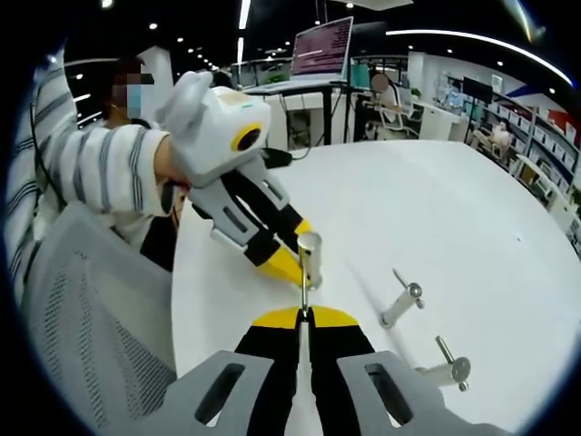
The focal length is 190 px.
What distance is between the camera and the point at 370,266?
8.06 inches

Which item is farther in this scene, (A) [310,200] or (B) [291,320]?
(A) [310,200]

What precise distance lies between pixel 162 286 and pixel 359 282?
233 mm

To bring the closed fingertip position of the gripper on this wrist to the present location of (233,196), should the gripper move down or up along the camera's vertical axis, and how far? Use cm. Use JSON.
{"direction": "up", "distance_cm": 8.4}

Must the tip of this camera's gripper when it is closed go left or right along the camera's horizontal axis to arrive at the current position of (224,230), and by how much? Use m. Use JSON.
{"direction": "left", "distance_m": 0.063}

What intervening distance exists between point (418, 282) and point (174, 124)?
10.59 inches

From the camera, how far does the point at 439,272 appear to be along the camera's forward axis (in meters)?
0.19

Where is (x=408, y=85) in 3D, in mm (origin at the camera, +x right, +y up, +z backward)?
(2842, 3580, -3509)

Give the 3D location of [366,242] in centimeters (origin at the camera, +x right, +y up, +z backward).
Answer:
(8.4, -2.6, -23.2)

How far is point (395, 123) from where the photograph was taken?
1.88 m

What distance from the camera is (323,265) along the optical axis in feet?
0.69

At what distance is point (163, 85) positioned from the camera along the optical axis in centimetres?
240.6

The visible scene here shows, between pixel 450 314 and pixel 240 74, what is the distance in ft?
17.79

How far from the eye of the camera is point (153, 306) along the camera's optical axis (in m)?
0.16

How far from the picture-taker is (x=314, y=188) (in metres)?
0.33

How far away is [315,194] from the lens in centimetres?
31.3

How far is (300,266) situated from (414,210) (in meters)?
0.23

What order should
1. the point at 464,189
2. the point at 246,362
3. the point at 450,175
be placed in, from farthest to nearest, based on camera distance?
the point at 450,175
the point at 464,189
the point at 246,362

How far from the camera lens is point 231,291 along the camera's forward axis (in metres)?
0.19

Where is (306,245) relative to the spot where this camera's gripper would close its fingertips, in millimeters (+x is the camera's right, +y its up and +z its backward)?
(1, 43, -23)

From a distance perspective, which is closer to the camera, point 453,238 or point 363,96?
point 453,238

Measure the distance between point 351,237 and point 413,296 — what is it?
0.13 meters

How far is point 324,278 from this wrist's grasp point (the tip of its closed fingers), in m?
0.08

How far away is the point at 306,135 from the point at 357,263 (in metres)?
2.32

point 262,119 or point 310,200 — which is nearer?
point 262,119

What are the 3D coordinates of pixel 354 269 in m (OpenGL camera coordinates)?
(0.061, -0.053, -0.204)

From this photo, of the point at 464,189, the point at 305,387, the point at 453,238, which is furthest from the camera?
the point at 464,189
